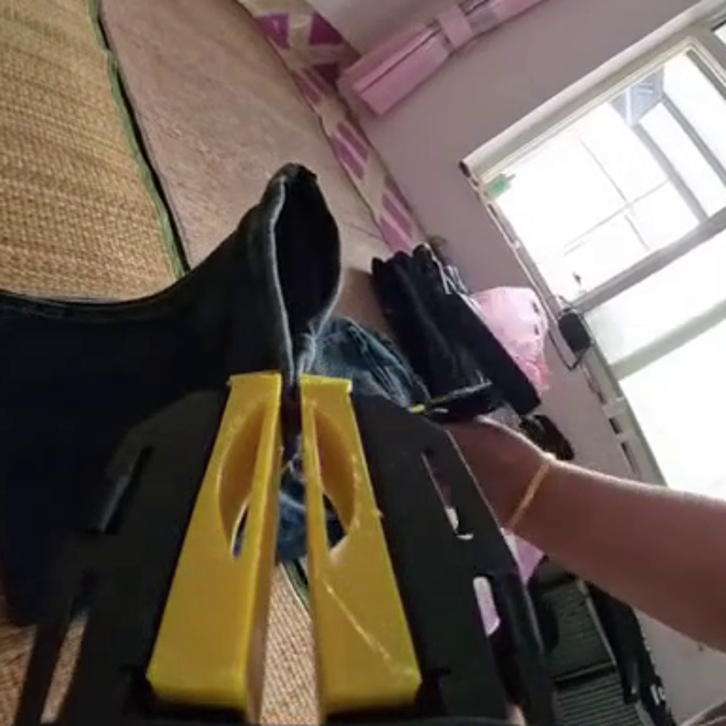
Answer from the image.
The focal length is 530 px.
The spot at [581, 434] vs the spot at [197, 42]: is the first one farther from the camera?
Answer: Yes
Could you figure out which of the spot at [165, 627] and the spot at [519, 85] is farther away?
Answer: Of the spot at [165, 627] and the spot at [519, 85], the one with the larger depth is the spot at [519, 85].
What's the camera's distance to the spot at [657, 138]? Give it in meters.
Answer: Relative to the camera, the spot at [657, 138] sits at a depth of 2.22 m.
